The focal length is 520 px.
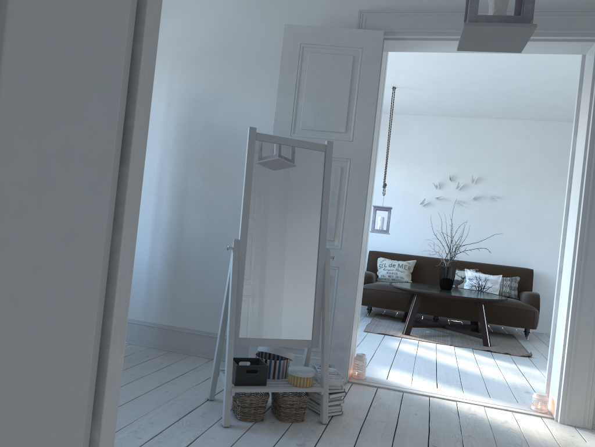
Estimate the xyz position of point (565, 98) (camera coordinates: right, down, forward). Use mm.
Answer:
(3036, -1528, 5846)

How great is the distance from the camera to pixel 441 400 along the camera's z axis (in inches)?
130

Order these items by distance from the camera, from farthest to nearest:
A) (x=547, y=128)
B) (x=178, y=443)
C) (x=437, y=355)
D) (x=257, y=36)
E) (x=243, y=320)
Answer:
(x=547, y=128) → (x=437, y=355) → (x=257, y=36) → (x=243, y=320) → (x=178, y=443)

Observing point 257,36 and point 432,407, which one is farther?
point 257,36

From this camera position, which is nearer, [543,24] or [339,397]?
[339,397]

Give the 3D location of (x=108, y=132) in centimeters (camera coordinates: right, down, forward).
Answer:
(-27, -14, 74)

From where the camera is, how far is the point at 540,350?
18.1 ft

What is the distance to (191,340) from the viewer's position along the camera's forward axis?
3.76 meters

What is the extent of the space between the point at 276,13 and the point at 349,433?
2.83 metres

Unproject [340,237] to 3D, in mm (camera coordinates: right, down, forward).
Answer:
(283, 32, 3408)

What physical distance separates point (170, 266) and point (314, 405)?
161 cm

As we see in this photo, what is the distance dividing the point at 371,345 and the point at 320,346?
151cm

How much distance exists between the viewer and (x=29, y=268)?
62 cm

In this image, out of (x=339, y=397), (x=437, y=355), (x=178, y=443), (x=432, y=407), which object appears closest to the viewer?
(x=178, y=443)

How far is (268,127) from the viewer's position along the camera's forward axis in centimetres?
367

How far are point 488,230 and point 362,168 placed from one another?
4.25 m

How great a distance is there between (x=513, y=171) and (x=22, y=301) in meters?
7.19

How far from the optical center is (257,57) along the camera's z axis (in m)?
3.71

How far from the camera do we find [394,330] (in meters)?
5.68

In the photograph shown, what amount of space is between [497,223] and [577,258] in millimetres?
4048

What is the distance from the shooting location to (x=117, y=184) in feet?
2.61

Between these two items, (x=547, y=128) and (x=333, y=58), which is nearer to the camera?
(x=333, y=58)

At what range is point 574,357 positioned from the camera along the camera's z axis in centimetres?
308
